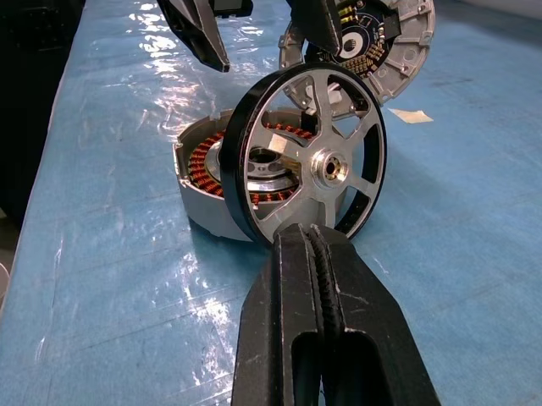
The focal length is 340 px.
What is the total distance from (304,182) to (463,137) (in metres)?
0.192

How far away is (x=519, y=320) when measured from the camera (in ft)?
0.448

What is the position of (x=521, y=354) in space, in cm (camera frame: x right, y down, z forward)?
(9.7, 5.7, 12.6)

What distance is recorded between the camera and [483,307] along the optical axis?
0.464 ft

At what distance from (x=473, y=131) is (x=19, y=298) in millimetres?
311

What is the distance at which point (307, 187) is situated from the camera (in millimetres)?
127

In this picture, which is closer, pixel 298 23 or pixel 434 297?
pixel 434 297

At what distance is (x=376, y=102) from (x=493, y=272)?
0.319ft

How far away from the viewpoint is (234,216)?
12.3 cm

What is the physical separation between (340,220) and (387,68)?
0.290 ft

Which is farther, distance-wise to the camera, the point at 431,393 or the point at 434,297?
the point at 434,297

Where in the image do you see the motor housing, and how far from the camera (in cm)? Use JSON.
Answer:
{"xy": [204, 182], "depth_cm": 14.8}

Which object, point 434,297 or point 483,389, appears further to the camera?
point 434,297

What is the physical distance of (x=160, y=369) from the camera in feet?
0.395

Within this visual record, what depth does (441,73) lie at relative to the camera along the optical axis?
1.199 feet

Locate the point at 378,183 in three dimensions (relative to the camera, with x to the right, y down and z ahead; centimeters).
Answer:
(5.3, -1.0, 15.8)

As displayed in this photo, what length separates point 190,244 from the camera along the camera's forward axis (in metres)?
0.166

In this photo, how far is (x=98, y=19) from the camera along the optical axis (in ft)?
1.756

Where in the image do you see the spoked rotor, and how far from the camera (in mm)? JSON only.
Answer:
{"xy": [309, 164], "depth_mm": 125}
